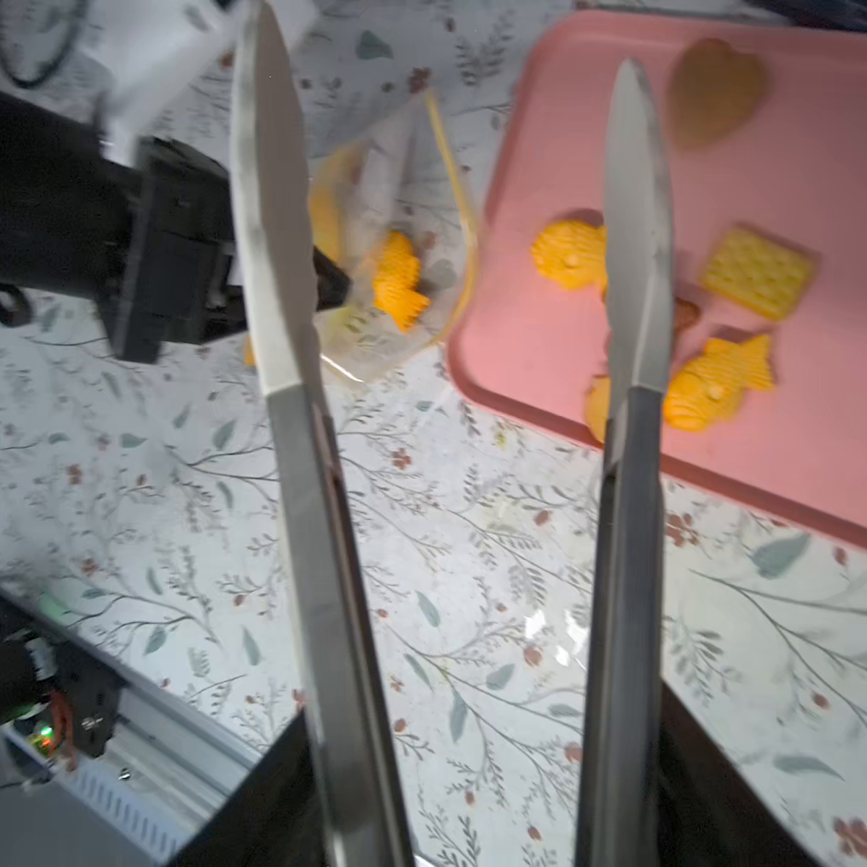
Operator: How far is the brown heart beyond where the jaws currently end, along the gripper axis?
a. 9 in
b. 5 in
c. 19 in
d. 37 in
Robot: a
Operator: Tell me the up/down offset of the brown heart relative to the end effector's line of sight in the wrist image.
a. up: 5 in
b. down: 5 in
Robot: a
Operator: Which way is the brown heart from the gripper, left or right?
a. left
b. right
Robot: b
